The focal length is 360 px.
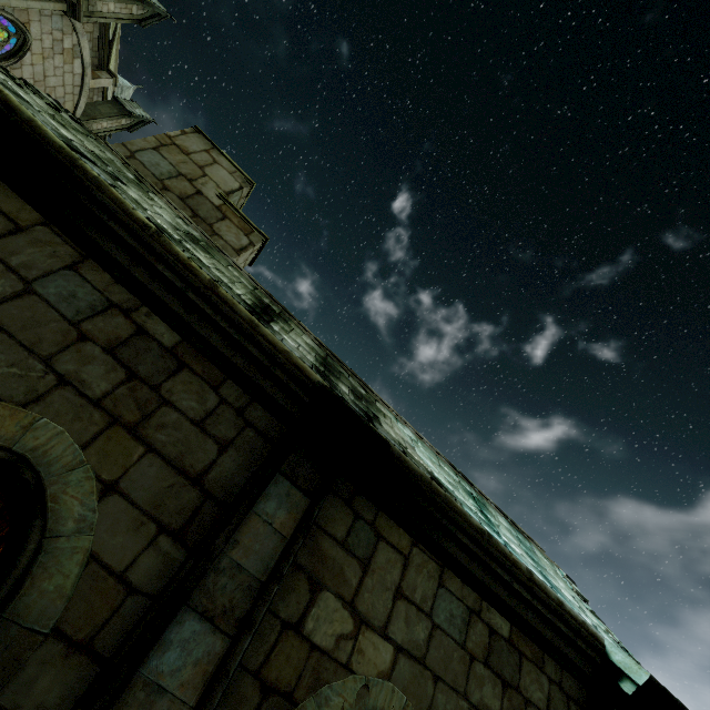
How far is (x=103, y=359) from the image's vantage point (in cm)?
236

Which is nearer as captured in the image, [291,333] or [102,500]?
[102,500]

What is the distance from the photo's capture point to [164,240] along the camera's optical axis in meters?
2.73

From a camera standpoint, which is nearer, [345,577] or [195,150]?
[345,577]

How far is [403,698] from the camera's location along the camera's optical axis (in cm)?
248

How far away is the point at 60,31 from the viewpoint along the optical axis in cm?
1556

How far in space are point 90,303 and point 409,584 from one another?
3221 millimetres

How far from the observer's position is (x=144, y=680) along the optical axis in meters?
1.73

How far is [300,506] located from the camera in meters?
2.52

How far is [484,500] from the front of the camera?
5.46 metres

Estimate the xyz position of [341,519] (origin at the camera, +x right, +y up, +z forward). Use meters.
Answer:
(-0.11, -1.30, 2.81)

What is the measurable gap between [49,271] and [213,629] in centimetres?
250

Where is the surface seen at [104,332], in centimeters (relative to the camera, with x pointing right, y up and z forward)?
(-172, 16, 244)

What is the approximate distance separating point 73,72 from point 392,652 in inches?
1013

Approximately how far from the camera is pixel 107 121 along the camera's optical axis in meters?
20.4

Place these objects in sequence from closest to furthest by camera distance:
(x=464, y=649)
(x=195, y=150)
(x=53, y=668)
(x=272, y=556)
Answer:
1. (x=53, y=668)
2. (x=272, y=556)
3. (x=464, y=649)
4. (x=195, y=150)

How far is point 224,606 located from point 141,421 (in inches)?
48.7

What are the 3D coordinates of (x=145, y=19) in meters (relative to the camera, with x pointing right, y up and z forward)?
(-10.44, 16.75, 17.72)

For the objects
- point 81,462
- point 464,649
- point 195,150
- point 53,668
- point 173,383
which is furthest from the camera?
point 195,150

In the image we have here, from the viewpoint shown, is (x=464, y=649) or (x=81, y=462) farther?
(x=464, y=649)

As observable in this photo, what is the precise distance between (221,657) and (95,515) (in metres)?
1.04

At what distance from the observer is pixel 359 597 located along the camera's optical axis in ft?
8.61

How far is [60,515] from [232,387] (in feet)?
4.04
